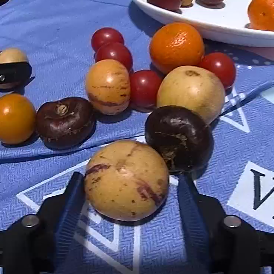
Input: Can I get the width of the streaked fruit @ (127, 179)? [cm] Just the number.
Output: 4.2
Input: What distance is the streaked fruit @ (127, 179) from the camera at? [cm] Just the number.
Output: 10.2
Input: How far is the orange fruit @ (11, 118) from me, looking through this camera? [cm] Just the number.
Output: 14.0
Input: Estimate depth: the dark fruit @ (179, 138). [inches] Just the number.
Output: 4.5
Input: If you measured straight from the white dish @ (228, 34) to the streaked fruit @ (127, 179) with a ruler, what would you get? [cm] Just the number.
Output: 14.9
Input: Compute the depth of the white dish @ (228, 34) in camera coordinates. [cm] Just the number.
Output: 17.4
